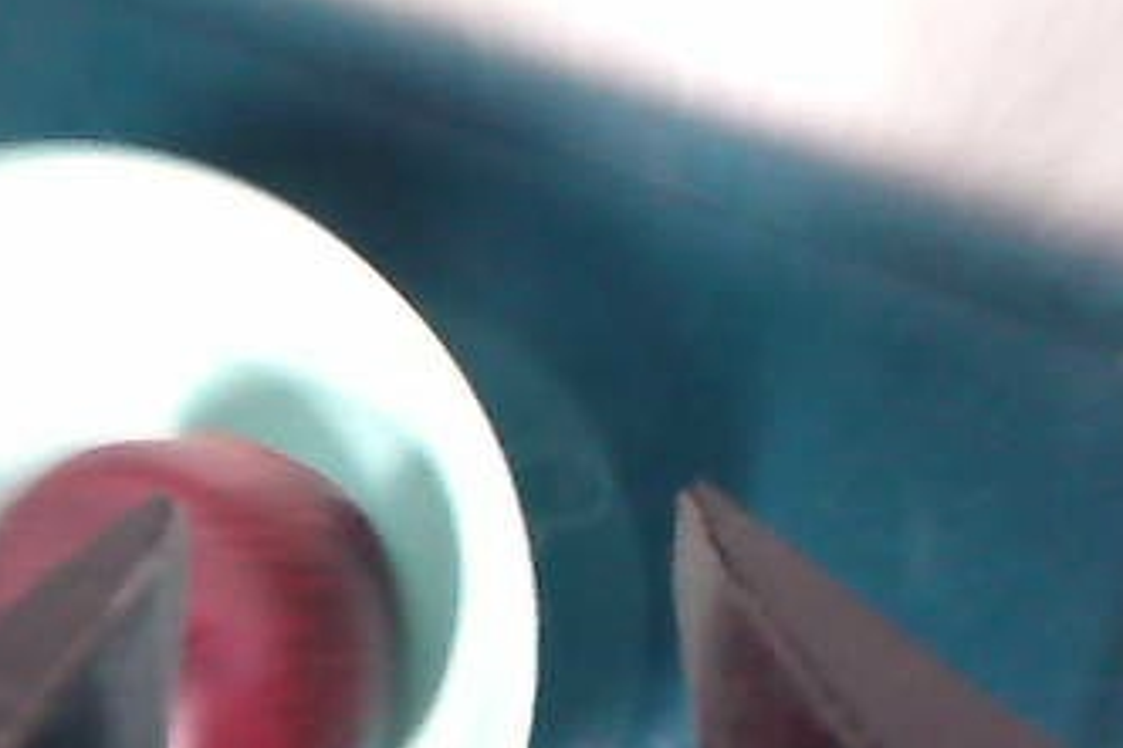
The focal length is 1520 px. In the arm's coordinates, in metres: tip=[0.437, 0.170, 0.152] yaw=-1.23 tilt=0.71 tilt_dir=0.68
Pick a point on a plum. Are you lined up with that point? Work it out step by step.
Plum: pixel (245, 641)
Going straight down, the gripper lands at: (634, 586)
Offset right in the picture ~ -0.044 m
Offset up in the picture ~ -0.008 m
Picture right, in the arm's axes = (cos(yaw), sin(yaw)) = (cos(-1.23), sin(-1.23)) = (0.334, -0.942)
Picture up, in the arm's axes = (-sin(yaw), cos(yaw)) = (0.942, 0.334)
Move = offset right * picture right + offset up * picture up = -0.044 * (0.334, -0.942) + (-0.008) * (0.942, 0.334) = (-0.022, 0.039) m
New position = tip + move = (0.437, 0.170) + (-0.022, 0.039) = (0.415, 0.209) m
Distance to move = sqrt((-0.022)**2 + 0.039**2) = 0.045 m
Lined up (within 0.02 m)? 0.045 >= 0.02, so no
